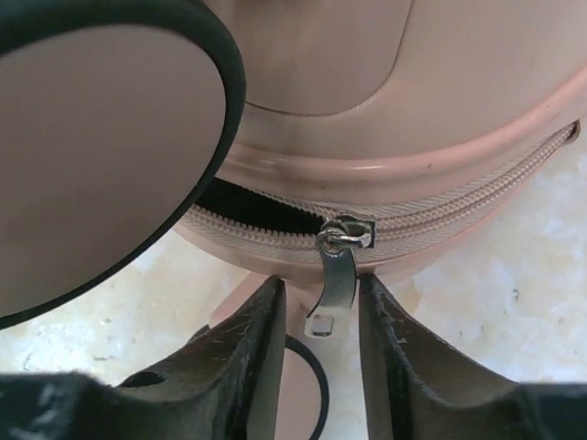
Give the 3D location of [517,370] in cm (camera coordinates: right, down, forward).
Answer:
(10.9, 7.3, 22.6)

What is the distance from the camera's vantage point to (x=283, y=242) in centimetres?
13.0

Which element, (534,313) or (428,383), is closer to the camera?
(428,383)

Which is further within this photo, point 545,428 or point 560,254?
point 560,254

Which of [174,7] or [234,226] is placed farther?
[234,226]

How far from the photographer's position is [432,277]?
243 millimetres

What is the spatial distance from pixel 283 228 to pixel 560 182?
0.203 metres

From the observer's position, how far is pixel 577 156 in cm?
26.5

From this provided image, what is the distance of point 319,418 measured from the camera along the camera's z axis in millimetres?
218

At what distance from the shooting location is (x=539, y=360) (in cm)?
22.6

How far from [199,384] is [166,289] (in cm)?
18.3

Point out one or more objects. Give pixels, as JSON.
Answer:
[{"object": "wheel", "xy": [29, 138]}]

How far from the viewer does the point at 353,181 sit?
0.113 meters

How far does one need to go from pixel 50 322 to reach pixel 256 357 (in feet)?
0.621

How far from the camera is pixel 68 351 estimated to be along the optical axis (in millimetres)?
237

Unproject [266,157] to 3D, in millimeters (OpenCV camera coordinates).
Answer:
(-6, -15, 114)

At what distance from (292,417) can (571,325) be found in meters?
0.146

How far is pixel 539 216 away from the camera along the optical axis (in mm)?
252
